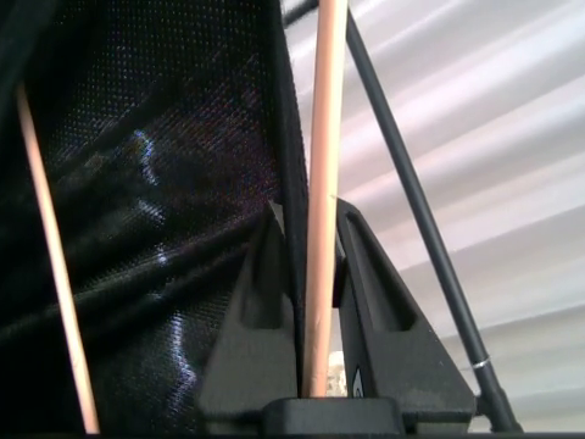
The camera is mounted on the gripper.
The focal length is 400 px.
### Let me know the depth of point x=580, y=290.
Around 94.7 centimetres.

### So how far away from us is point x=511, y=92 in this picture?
It's 104.1 centimetres away.

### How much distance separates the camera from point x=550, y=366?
Somewhere near 97.0 centimetres.

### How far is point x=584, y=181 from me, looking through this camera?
95.4 centimetres or so.

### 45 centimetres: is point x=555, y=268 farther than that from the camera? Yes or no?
yes

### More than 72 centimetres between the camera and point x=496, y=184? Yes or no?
yes

